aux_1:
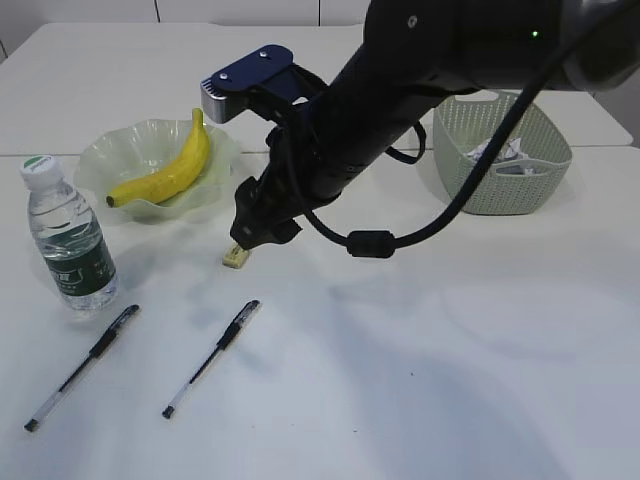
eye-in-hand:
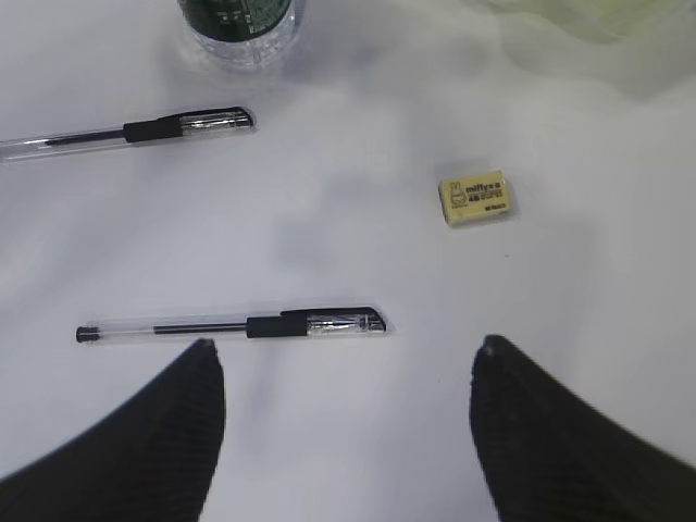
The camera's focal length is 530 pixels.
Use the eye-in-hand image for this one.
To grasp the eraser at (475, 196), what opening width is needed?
2.4 centimetres
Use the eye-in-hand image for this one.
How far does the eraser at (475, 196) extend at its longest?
3.5 centimetres
